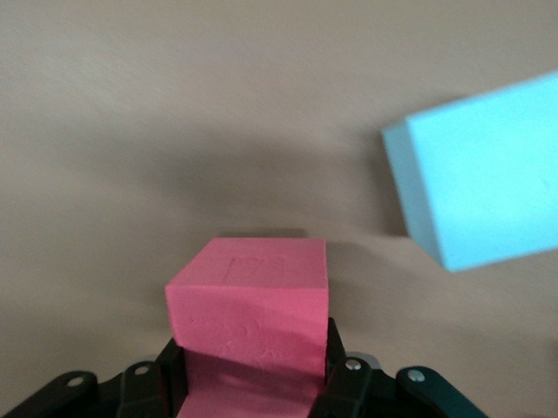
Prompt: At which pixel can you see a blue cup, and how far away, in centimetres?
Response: This image doesn't seem to have a blue cup in it.

Prompt: distance camera the point at (209, 158)
Response: About 19.9 centimeters.

Prompt: How long would a straight line from the light blue block at (479, 183) to the point at (221, 82) be?
Response: That's roughly 14.2 centimeters.

